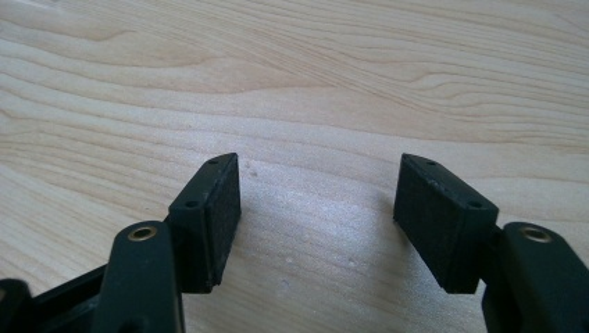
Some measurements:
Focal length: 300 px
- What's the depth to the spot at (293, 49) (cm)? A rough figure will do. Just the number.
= 15
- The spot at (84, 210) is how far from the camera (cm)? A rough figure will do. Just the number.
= 11
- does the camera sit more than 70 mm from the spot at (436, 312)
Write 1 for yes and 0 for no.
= 1
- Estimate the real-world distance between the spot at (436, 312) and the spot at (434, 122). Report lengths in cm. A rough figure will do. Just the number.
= 8
